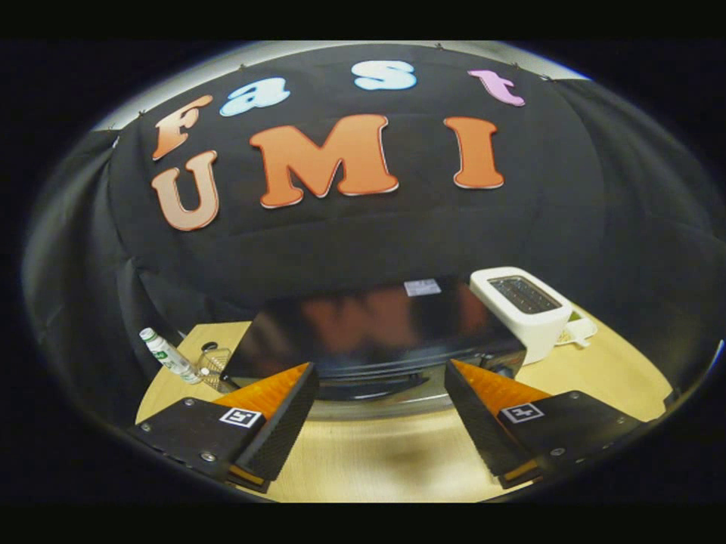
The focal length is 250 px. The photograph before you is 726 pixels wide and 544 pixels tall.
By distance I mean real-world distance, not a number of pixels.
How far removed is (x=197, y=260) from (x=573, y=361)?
1.010m

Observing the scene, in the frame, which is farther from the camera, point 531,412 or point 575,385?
point 575,385

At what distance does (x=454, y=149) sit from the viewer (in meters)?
0.513

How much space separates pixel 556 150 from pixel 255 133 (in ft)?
2.821

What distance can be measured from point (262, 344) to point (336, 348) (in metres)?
0.123

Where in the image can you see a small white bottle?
[168, 355]

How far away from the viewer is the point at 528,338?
0.306 meters

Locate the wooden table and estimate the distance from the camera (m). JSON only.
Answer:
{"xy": [381, 460], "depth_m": 0.268}

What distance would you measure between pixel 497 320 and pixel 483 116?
58.7 cm

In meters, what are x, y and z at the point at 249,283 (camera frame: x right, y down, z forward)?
(-0.335, 0.036, 0.675)

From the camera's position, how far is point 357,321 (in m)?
0.352

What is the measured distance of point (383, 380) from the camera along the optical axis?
0.830 ft

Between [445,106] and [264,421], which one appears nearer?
[264,421]

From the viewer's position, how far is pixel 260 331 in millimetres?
372

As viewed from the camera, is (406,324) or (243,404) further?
(406,324)

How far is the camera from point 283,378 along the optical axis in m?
0.125

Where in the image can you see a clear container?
[212, 359]

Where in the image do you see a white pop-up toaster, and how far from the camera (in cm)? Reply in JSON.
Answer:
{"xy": [525, 310], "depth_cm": 34.4}

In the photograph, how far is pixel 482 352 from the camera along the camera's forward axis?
0.239m

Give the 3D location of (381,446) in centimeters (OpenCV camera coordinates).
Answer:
(2.3, 31.2, 29.3)

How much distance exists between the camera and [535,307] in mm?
343

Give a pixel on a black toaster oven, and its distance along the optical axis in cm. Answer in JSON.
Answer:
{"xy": [373, 325], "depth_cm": 33.6}
